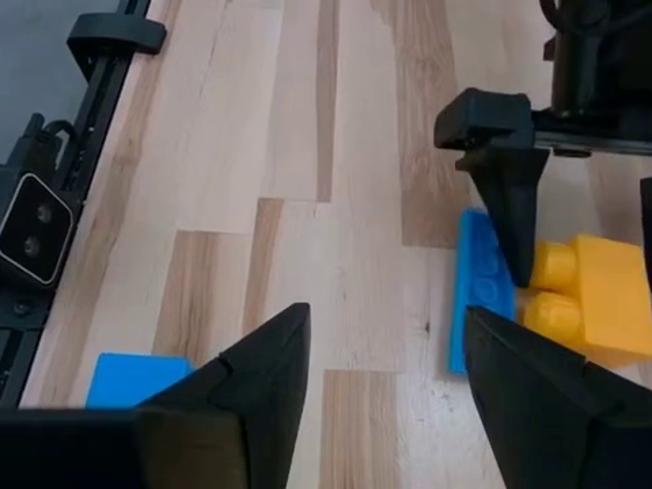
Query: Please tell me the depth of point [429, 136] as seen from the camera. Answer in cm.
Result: about 30.1 centimeters
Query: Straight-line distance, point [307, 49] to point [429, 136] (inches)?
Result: about 4.5 inches
